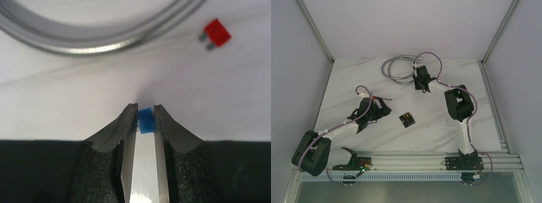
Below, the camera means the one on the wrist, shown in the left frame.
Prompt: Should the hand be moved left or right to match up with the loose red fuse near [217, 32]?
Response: In the photo, the loose red fuse near [217, 32] is found to the right of the gripper.

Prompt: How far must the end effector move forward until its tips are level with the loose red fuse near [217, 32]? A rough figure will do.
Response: The approach depth from the fingertips to the loose red fuse near [217, 32] is about 4 centimeters.

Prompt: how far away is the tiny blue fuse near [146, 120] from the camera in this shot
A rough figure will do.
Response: The tiny blue fuse near [146, 120] sits 14 centimeters from the camera.

